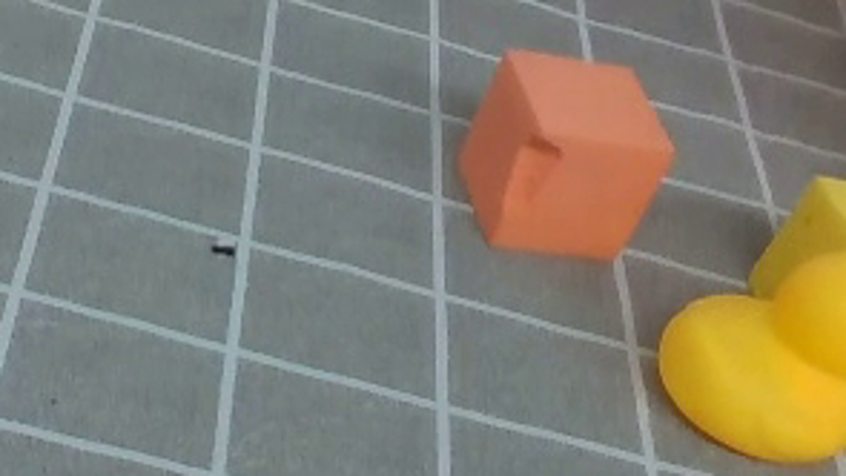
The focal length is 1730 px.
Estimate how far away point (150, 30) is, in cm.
49.0
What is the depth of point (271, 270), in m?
0.42
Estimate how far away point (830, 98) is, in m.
0.56
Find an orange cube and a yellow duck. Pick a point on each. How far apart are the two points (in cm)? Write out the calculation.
Orange cube: at (563, 159), depth ≈ 43.4 cm
Yellow duck: at (767, 374), depth ≈ 40.2 cm
Difference in the image plane ≈ 6.6 cm
Depth difference = 43.4 - 40.2 = 3.2 cm
Distance = √(difference in the image plane² + depth difference²) = √(6.6² + 3.2²) = 7.3 cm
